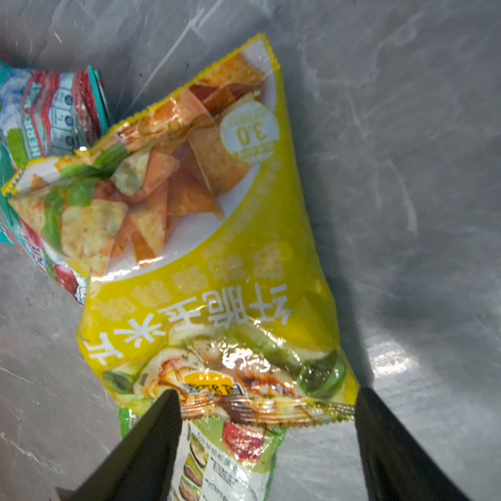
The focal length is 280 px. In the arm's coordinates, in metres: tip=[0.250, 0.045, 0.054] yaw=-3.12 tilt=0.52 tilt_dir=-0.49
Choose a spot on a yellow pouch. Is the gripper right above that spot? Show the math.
Yellow pouch: pixel (169, 211)
Spot straight below the gripper: (283, 382)
Gap right in the image ≈ -0.035 m
Gap up in the image ≈ 0.060 m
Image right, in the arm's axes = (cos(yaw), sin(yaw)) = (cos(-3.12), sin(-3.12)) = (-1.000, -0.022)
Image up, in the arm's axes = (-sin(yaw), cos(yaw)) = (0.022, -1.000)
Move = gap right × image right + gap up × image up = -0.035 × (-1.000, -0.022) + 0.060 × (0.022, -1.000) = (0.036, -0.059) m
Target = tip + move = (0.250, 0.045) + (0.036, -0.059) = (0.286, -0.014) m
Distance to move = √(0.036² + (-0.059)²) = 0.069 m
Lined up (within 0.02 m)? 0.069 ≥ 0.02, so no
